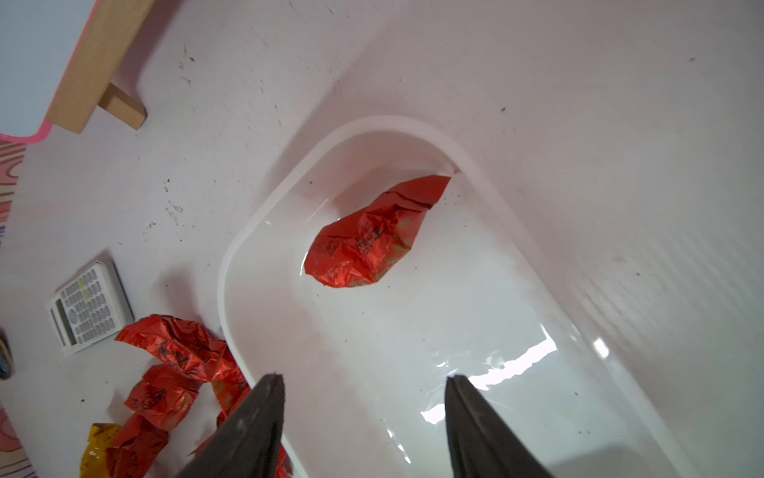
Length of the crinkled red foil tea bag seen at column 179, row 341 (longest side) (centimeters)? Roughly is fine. 8 centimeters
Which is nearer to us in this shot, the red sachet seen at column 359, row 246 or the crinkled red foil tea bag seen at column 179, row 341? the red sachet
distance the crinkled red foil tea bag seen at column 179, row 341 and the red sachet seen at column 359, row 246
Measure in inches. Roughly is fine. 9 inches
